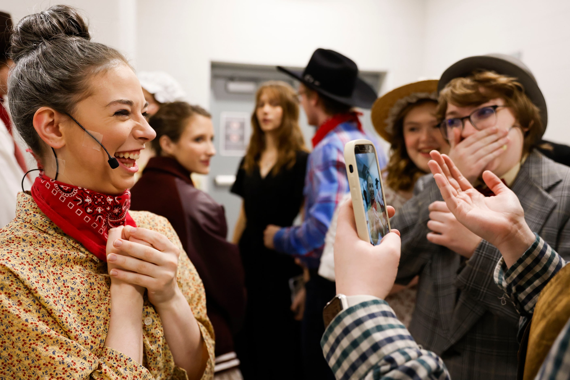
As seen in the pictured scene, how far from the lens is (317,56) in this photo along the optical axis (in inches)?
85.0

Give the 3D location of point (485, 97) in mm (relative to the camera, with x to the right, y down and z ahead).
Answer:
(571, -264, 1121)

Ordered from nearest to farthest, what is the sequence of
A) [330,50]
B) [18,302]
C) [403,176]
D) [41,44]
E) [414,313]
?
1. [18,302]
2. [41,44]
3. [414,313]
4. [403,176]
5. [330,50]

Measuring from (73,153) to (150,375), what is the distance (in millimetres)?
493

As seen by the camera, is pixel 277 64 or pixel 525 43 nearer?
pixel 525 43

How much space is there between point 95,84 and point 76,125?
0.10 m

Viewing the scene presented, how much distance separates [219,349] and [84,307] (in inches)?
34.6

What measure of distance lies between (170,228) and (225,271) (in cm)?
53

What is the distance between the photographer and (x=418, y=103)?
1.51 m

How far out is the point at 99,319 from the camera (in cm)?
79

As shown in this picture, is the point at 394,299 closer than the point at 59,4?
No

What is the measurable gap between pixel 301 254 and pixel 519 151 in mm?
1264

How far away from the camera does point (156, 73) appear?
2.56 meters

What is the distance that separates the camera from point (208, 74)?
3.51 meters

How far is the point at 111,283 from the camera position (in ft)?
2.77

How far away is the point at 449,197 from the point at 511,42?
238 cm

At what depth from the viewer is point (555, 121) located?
2357 mm

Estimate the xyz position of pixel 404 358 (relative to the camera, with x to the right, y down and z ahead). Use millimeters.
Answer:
(170, 239, 557)

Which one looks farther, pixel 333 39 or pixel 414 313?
pixel 333 39

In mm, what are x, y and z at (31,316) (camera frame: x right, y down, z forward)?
(-444, 222, 689)

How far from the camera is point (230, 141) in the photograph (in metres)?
3.83

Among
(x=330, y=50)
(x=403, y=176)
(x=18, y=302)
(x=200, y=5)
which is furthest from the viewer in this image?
(x=200, y=5)

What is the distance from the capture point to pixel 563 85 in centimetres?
227
